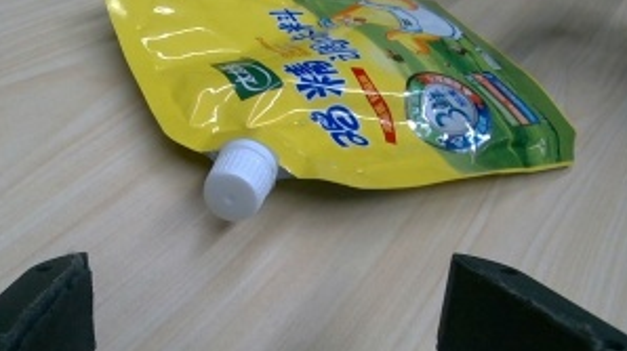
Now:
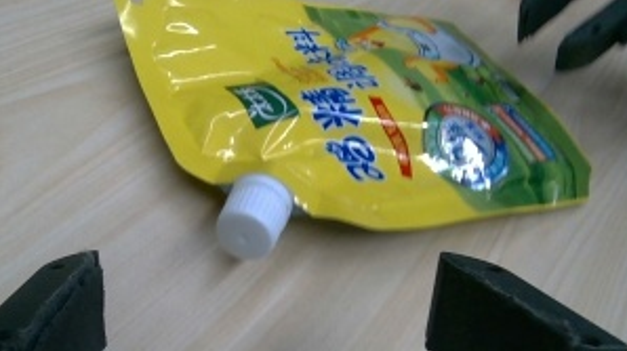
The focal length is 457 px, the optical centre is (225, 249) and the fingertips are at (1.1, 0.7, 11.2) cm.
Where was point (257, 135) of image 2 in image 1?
[243, 106]
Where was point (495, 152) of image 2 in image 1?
[478, 117]
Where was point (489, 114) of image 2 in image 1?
[470, 82]
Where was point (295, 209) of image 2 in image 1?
[281, 171]
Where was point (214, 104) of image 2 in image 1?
[201, 80]
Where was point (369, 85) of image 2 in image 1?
[351, 57]
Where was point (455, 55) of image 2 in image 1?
[437, 29]
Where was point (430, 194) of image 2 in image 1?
[415, 158]
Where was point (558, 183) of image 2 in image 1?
[542, 147]
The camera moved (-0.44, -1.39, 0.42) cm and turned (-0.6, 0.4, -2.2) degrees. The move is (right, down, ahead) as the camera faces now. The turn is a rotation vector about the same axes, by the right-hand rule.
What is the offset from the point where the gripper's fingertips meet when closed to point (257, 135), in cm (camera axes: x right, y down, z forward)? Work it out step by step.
In image 1: (243, 106)
Lens distortion: small
With the camera's turn undone = (243, 106) rotated by (0.6, -0.4, 2.2) degrees = (245, 102)
Shift in y = 102 - 135 = -33 px
Pixels from centre = 102 - 249 = -147 px
Depth = (focal length * move down - pixels from centre * move ahead) / shift = (457 * (-1.39) - (-147) * 0.42) / (-33) = (-635.23 - (-61.74)) / (-33) = -573.49 / (-33) = 17.4 cm
Right of the camera = (x - centre x) * depth / focal length = (257 - 225) * 17.4 / 457 = 1.2 cm
Down from the camera = (y - centre y) * depth / focal length = (135 - 249) * 17.4 / 457 = -4.3 cm
Offset = (right, down, depth) - fingertips = (1.2, -4.3, 17.4) - (1.1, 0.7, 11.2) = (0.1, -5.0, 6.2) cm
Between the fingers? no
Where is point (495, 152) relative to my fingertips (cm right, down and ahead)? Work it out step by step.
In image 1: (478, 117)
Lens distortion: small
With the camera's turn undone = (478, 117) rotated by (0.6, -0.4, 2.2) degrees = (480, 122)
Shift in y = 122 - 152 = -30 px
Pixels from centre = 122 - 249 = -127 px
Depth = (focal length * move down - pixels from centre * move ahead) / shift = (457 * (-1.39) - (-127) * 0.42) / (-30) = (-635.23 - (-53.34)) / (-30) = -581.89 / (-30) = 19.4 cm
Right of the camera: about 11.6 cm
Down from the camera: about -4.2 cm
Offset = (right, down, depth) - fingertips = (11.6, -4.2, 19.4) - (1.1, 0.7, 11.2) = (10.5, -4.9, 8.2) cm
Between the fingers? no
